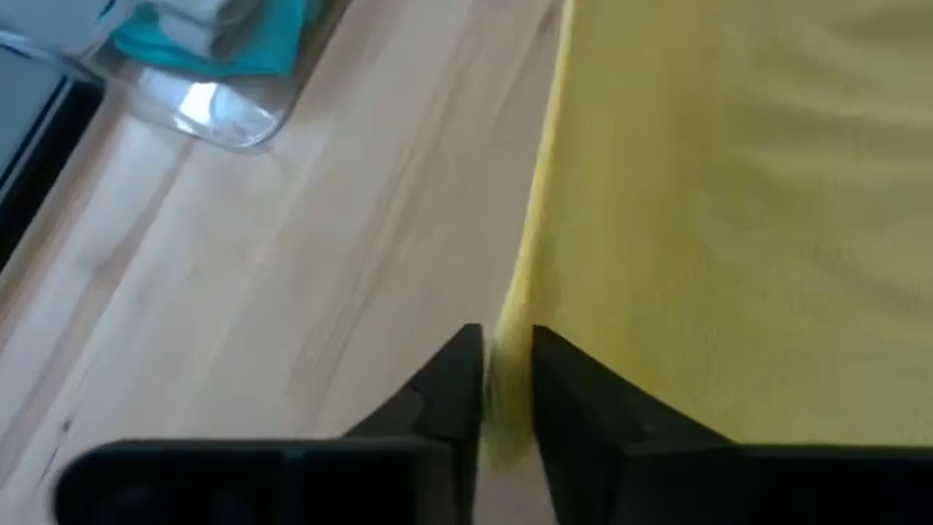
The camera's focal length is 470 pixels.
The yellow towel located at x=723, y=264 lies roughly twelve centimetres from the fingertips.
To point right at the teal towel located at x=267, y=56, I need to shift thirteen centimetres left and eight centimetres up.
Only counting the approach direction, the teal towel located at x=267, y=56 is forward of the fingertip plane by twenty centimetres.
